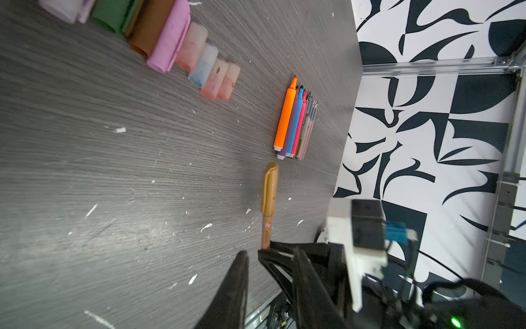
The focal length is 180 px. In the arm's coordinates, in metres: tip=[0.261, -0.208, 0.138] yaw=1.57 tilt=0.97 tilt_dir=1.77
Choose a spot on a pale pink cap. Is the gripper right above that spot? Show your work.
Pale pink cap: pixel (233, 73)
Where the gripper would land: (150, 192)
Offset right in the image ≈ 0.092 m
Offset up in the image ≈ 0.098 m
Image right, in the arm's axes = (cos(yaw), sin(yaw)) = (cos(1.57), sin(1.57)) = (0.001, 1.000)
Image up, in the arm's axes = (-sin(yaw), cos(yaw)) = (-1.000, 0.001)
Move = offset right × image right + offset up × image up = 0.092 × (0.001, 1.000) + 0.098 × (-1.000, 0.001) = (-0.098, 0.092) m
New position = tip + move = (0.261, -0.208) + (-0.098, 0.092) = (0.163, -0.116) m
Length of the move = √((-0.098)² + 0.092²) = 0.134 m
Lined up (within 0.02 m)? 0.134 ≥ 0.02, so no
